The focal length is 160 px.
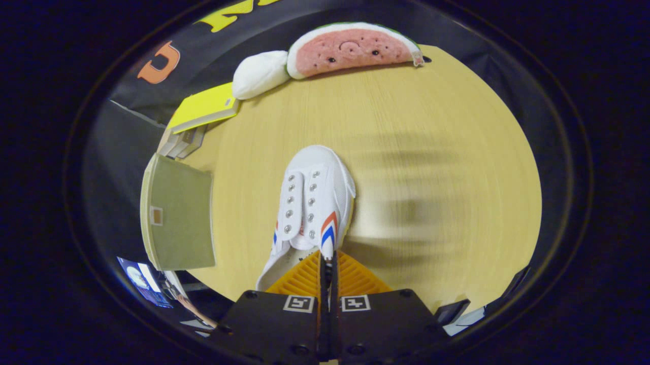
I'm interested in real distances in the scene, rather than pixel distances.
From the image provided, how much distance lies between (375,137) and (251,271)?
0.340 metres

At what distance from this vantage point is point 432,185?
182mm

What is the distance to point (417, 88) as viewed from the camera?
220mm

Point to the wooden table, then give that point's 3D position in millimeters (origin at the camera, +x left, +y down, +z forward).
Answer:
[431, 126], at (-157, -105, 199)

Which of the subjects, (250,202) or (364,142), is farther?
(250,202)

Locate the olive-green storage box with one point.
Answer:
(177, 218)

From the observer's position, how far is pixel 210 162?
14.43 inches

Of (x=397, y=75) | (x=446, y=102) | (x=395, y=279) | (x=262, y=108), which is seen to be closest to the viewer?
(x=395, y=279)

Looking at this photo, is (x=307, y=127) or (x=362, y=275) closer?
(x=362, y=275)

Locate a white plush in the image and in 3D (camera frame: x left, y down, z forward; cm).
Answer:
(260, 73), at (16.3, -30.5, 26.4)

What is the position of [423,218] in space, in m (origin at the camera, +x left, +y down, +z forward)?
(-0.117, 0.046, 0.177)

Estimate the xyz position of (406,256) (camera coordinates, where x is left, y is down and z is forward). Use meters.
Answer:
(-0.096, 0.100, 0.171)

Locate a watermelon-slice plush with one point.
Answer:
[350, 48]

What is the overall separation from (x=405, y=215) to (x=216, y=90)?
65.0 cm

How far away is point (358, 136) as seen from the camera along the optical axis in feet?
0.773

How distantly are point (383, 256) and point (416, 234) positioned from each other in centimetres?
5.1

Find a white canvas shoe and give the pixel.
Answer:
(315, 192)

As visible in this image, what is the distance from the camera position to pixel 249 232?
0.847ft

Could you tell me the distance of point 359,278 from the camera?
0.096m

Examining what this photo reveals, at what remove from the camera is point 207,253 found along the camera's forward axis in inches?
10.92

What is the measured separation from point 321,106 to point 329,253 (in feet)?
0.931

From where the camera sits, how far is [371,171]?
0.705 ft
